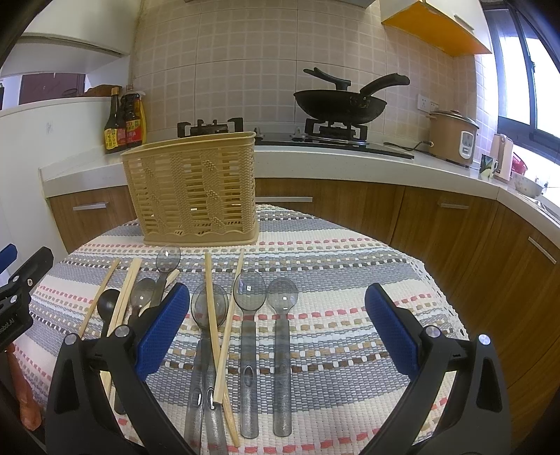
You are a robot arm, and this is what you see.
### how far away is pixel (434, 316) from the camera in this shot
It's about 17.6 centimeters away.

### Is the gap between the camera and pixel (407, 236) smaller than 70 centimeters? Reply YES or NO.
YES

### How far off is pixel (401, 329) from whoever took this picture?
I'd estimate 6.8 centimeters.

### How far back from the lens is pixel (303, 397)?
Roughly 12.5 centimeters from the viewpoint.

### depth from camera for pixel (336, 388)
I'd estimate 12.9 centimeters.

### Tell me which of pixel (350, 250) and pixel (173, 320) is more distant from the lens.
Pixel (350, 250) lies farther out.

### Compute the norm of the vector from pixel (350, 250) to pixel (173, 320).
Roughly 25.3 centimeters in a straight line.

